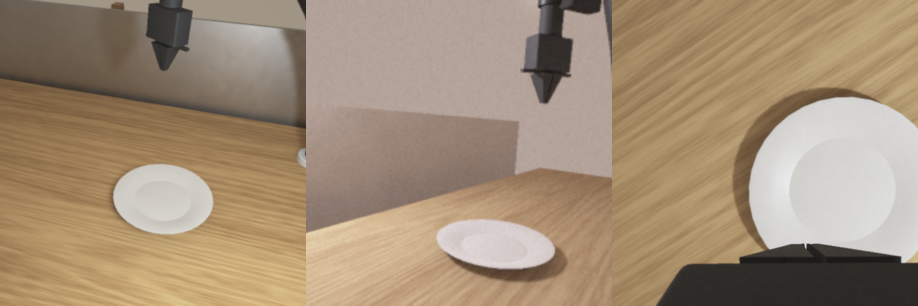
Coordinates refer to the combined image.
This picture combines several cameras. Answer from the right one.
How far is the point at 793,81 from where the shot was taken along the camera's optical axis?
0.441 metres

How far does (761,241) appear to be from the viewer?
0.467 m

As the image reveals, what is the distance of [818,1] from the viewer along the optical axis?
1.405ft

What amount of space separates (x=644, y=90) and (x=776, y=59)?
0.569ft

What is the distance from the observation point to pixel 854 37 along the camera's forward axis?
1.413 feet

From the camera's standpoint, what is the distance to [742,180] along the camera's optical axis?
1.507ft

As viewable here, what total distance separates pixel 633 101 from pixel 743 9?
18.1 centimetres

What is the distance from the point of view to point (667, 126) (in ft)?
1.499

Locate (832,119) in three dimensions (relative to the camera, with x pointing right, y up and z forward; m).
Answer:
(0.083, 0.041, 0.431)

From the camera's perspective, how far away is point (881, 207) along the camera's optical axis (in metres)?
0.449

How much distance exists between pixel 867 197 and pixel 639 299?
1.113 feet

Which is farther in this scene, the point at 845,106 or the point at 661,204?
the point at 661,204

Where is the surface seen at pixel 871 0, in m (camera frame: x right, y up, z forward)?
(0.130, 0.186, 0.424)

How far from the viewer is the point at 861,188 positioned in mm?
447

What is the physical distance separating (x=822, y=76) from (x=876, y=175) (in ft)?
0.472

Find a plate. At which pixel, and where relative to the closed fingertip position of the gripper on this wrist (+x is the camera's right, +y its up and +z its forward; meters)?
[846,180], offset (0.087, 0.010, 0.292)
